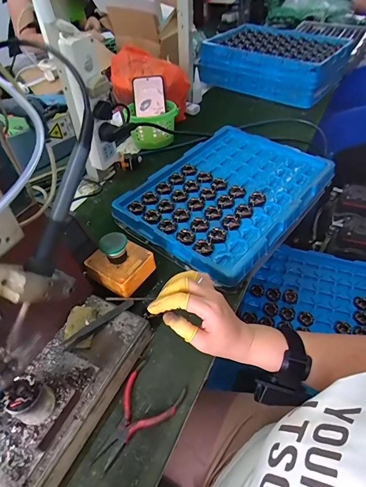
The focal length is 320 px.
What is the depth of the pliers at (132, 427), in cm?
37.7
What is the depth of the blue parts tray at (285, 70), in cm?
100.0
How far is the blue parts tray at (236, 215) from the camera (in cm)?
62.6
